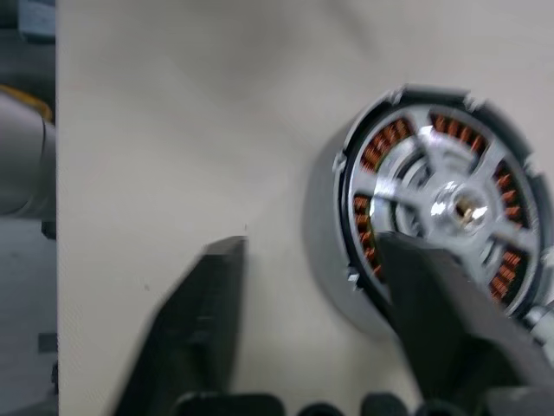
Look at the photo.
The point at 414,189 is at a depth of 0.12 m.
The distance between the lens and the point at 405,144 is 0.12 m.
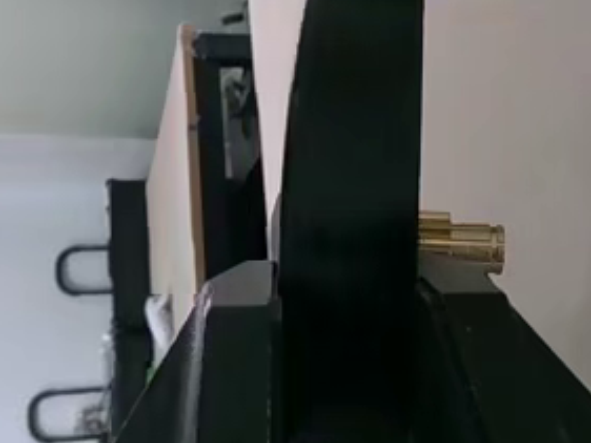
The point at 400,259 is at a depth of 0.08 m.
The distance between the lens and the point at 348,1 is 0.09 m.
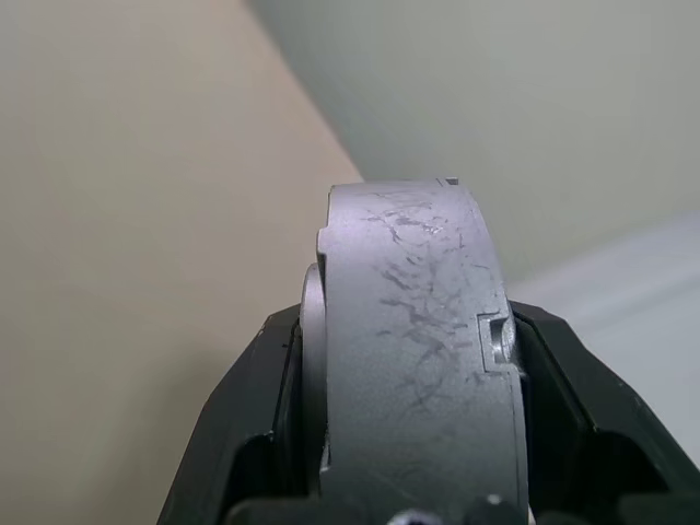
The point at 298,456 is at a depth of 0.07 m.
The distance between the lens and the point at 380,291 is 0.07 m.
